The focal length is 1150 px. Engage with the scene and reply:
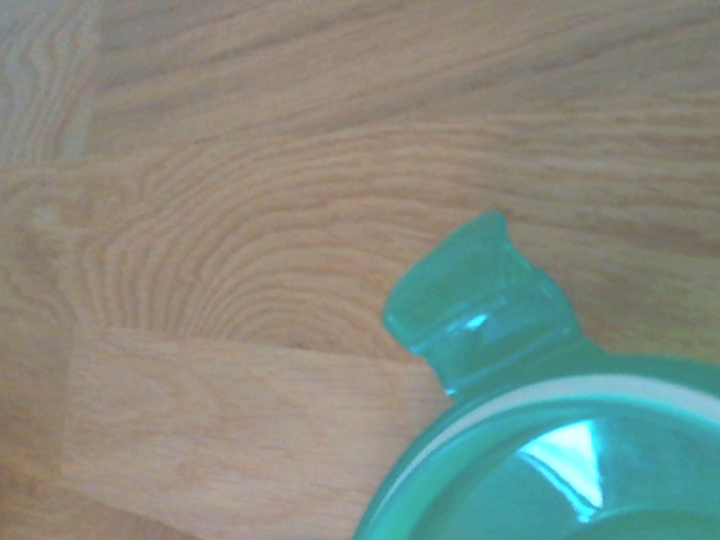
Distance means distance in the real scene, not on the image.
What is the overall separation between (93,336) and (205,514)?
0.079m

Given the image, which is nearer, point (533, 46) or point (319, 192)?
point (533, 46)

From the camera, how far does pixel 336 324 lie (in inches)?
9.93

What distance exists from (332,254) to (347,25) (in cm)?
5.1

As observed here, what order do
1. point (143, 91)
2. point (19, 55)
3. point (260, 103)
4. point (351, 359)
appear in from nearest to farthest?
1. point (351, 359)
2. point (260, 103)
3. point (143, 91)
4. point (19, 55)

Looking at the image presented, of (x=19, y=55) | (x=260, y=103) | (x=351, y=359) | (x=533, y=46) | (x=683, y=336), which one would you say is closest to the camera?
(x=683, y=336)

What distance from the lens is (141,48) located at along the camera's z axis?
0.334 m

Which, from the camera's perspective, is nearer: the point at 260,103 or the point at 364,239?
the point at 364,239

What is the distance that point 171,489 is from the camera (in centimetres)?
29.9

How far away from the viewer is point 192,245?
0.993 ft

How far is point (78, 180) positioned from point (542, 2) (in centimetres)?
18.8

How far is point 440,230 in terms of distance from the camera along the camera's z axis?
9.00 inches

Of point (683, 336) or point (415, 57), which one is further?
point (415, 57)

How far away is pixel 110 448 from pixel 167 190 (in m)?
0.074

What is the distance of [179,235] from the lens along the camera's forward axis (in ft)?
1.011

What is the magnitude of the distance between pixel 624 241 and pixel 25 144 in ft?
0.830

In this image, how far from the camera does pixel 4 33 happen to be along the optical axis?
1.354 feet

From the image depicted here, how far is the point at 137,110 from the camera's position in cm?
33.3

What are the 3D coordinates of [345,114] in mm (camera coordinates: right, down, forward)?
(-3, -34, 256)

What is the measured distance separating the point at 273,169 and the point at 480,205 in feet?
0.235

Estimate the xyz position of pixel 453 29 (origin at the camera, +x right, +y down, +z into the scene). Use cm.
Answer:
(1.9, -4.8, 23.1)

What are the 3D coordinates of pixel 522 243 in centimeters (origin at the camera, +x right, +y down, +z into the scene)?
(3.0, -0.5, 21.1)

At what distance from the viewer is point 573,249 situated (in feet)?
0.661
